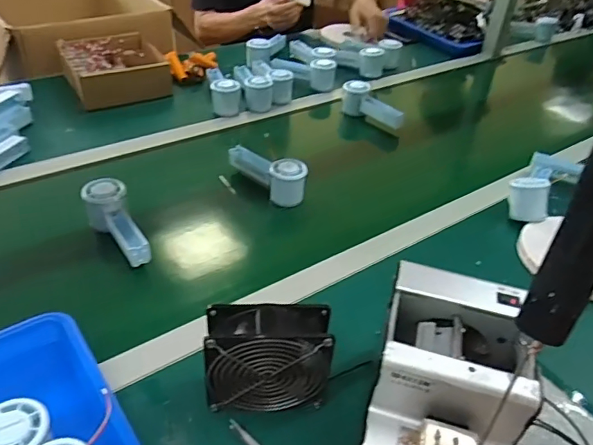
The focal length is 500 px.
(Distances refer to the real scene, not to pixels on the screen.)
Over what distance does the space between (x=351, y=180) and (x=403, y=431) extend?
70.7 cm

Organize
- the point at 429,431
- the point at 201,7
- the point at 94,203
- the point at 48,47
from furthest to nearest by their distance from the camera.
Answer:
the point at 201,7 > the point at 48,47 > the point at 94,203 > the point at 429,431

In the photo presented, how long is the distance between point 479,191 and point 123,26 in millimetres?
834

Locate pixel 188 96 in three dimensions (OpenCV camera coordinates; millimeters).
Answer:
(-237, -277, 1089)

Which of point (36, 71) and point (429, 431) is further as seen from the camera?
point (36, 71)

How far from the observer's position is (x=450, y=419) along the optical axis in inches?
16.59

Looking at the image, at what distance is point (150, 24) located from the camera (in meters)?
1.118

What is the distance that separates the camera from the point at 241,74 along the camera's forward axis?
112.1cm

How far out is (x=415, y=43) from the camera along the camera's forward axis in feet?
4.280

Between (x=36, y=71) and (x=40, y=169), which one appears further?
(x=36, y=71)

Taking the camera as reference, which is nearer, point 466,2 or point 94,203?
point 94,203

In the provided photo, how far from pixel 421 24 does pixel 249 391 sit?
135.9 centimetres

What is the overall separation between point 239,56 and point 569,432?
1089 mm

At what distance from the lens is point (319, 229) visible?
3.439 ft

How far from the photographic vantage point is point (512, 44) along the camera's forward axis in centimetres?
162.7

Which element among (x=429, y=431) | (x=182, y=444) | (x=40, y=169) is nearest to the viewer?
(x=429, y=431)

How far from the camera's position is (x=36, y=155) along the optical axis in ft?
2.813

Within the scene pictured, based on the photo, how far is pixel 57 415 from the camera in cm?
50.6

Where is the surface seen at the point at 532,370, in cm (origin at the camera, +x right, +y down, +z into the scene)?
(18.8, 11.8, 39.6)

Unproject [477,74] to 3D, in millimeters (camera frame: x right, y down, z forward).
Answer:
(571, -465, 1565)

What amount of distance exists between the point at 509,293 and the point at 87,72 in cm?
87.0

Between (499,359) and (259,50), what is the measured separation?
3.052 ft

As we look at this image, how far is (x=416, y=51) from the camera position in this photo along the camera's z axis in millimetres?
1325
